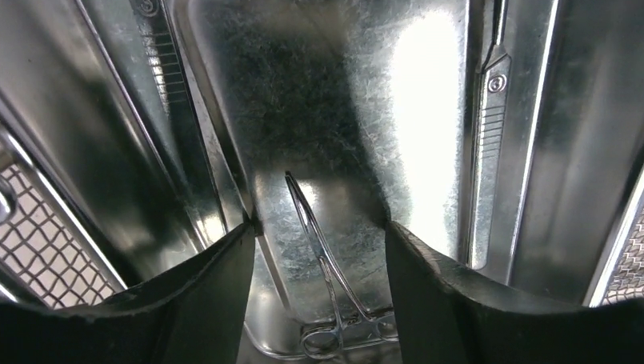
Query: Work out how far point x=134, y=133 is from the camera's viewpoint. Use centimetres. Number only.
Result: 11.6
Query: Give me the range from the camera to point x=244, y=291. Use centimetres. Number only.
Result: 12.2
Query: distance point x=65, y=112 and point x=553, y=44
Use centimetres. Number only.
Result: 15.2
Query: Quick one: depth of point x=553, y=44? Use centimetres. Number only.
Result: 11.6
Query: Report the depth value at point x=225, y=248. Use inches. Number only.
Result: 4.2
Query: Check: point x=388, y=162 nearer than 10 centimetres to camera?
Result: no
